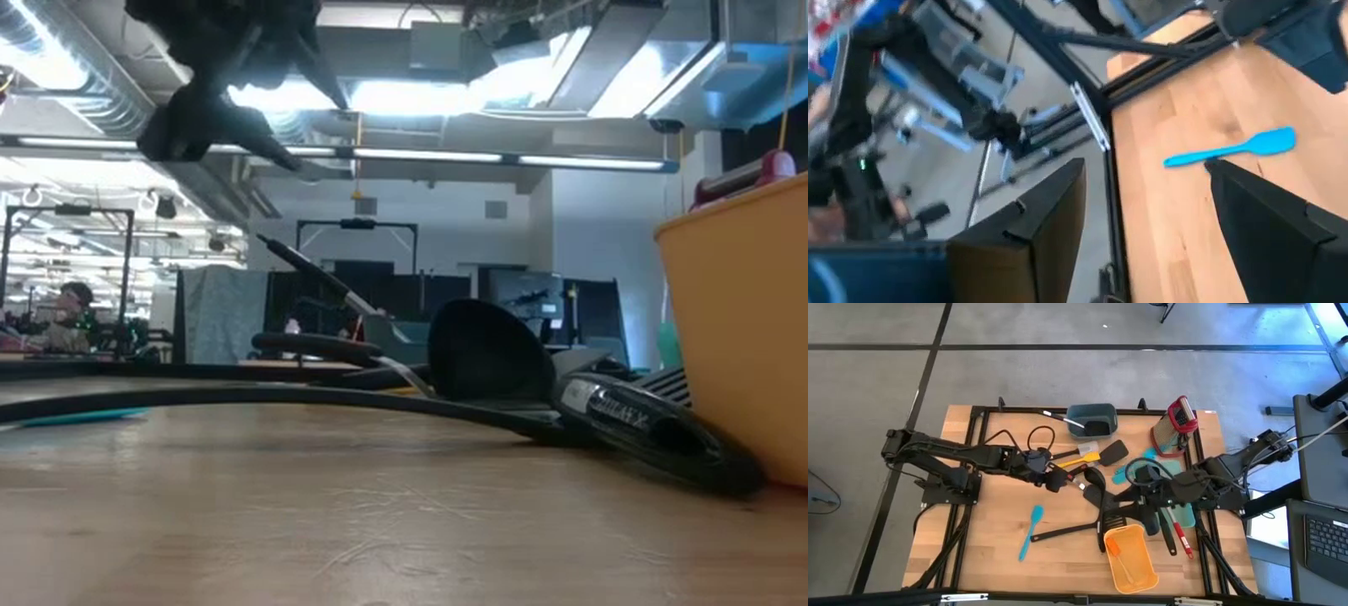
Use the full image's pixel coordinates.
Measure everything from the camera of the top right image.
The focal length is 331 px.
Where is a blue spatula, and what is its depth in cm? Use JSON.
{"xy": [1235, 151], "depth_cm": 50.6}
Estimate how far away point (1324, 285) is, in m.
0.057
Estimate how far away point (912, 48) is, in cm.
62.0
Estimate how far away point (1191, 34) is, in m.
0.709
